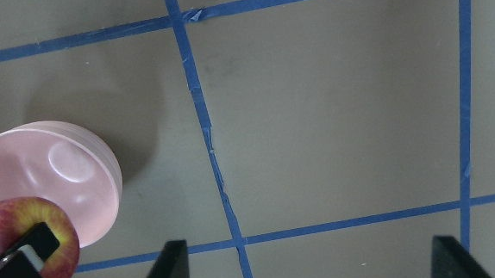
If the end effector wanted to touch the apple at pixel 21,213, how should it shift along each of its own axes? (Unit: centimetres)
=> left: 17.7 / down: 2.3 / forward: 9.2
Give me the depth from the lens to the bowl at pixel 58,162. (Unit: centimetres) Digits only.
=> 37.0
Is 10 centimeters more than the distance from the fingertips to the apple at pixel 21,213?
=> no
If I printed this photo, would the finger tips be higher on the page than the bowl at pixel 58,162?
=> no
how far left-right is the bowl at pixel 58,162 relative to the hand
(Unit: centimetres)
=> left: 21.7
